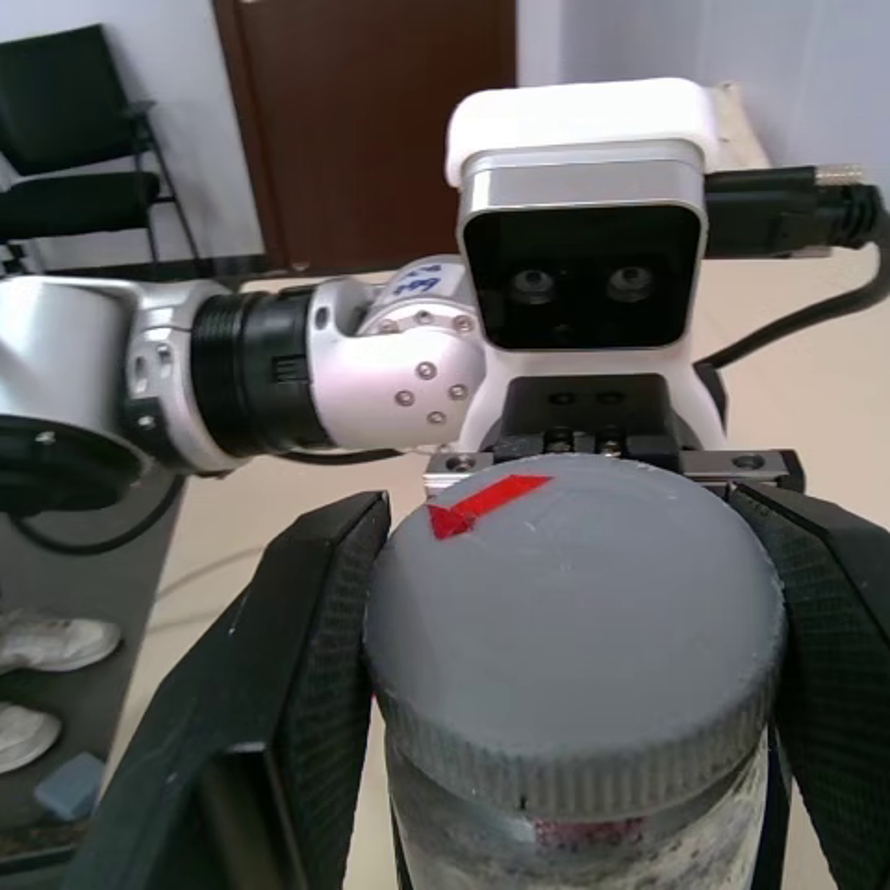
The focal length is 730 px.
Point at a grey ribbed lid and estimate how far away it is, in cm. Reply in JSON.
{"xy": [575, 653], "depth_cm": 7.2}
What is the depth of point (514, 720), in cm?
6.7
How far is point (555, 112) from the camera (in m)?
0.118
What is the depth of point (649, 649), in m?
0.072
